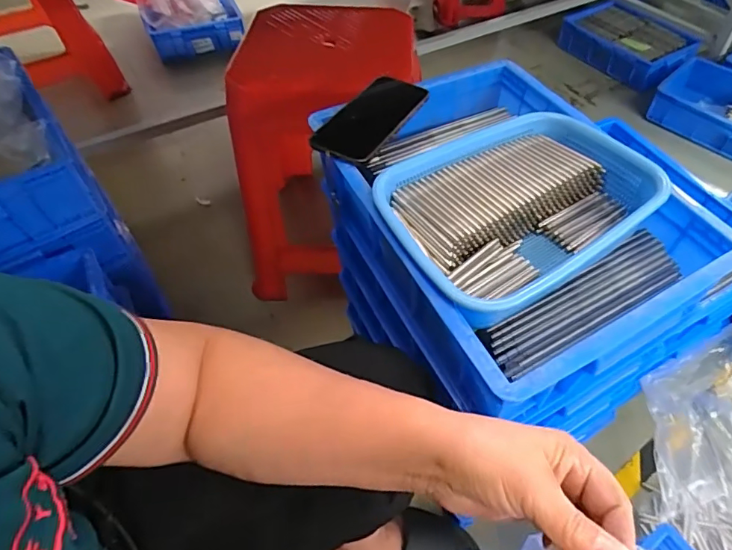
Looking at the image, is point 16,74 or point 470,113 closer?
point 470,113

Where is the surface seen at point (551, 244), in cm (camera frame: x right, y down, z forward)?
(20.8, -3.4, 49.3)

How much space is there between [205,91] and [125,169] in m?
0.398

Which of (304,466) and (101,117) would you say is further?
(101,117)

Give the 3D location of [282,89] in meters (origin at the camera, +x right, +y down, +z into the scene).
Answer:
(-0.116, -0.271, 0.678)

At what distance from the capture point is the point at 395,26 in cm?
79.6

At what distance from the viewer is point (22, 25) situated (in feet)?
5.200

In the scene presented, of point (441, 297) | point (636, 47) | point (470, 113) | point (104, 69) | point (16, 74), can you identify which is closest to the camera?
point (441, 297)

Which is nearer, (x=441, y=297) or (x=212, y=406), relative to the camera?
(x=212, y=406)

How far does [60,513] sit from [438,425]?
0.190 meters

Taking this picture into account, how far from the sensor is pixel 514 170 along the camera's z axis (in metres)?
0.512

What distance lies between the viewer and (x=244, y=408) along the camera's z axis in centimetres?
34.6

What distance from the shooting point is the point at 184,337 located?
0.375 meters

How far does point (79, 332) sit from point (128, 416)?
0.190 feet

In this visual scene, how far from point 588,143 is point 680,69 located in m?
1.211

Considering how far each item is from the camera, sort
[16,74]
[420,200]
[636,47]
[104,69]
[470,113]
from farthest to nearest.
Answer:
[636,47] → [104,69] → [16,74] → [470,113] → [420,200]

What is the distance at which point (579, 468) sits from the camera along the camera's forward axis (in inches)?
10.81

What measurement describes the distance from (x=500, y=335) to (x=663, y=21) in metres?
1.826

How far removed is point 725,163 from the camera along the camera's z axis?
1.221 metres

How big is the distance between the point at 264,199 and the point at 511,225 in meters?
0.509

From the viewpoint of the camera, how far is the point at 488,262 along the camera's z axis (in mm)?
469

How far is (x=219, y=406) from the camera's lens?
34.8cm

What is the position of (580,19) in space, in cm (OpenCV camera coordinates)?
(81.9, -97.2, 159.4)
